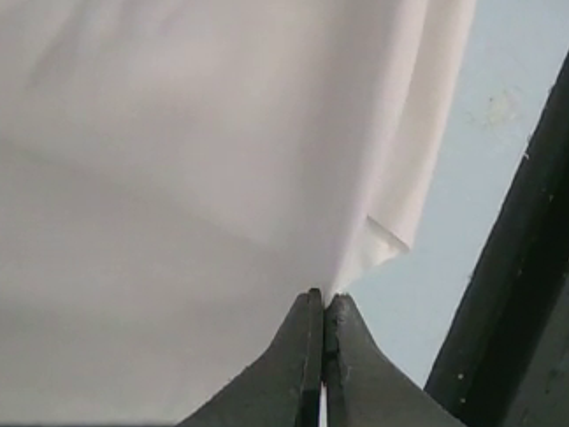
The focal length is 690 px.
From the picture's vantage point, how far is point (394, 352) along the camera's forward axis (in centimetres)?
21.9

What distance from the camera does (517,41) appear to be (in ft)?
0.696

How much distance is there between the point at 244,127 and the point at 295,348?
0.090 m

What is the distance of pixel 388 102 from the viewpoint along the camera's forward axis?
0.199 meters

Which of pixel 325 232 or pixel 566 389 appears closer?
pixel 325 232

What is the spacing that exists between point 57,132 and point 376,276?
0.101 m

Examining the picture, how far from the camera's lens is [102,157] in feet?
0.568

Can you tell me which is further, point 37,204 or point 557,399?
point 557,399

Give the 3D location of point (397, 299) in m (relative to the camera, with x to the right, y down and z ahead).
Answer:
(0.036, 0.027, 0.215)

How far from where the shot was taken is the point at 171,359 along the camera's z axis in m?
0.188

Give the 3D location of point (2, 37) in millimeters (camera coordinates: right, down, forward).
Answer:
(-65, -41, 163)

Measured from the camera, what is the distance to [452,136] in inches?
8.30

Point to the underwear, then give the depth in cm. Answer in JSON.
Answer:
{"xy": [99, 64], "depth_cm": 17.0}

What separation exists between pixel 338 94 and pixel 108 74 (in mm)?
62

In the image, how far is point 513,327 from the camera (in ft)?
0.785

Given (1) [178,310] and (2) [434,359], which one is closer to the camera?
(1) [178,310]

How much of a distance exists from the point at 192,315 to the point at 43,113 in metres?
0.064

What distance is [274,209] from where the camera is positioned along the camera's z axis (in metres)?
0.192
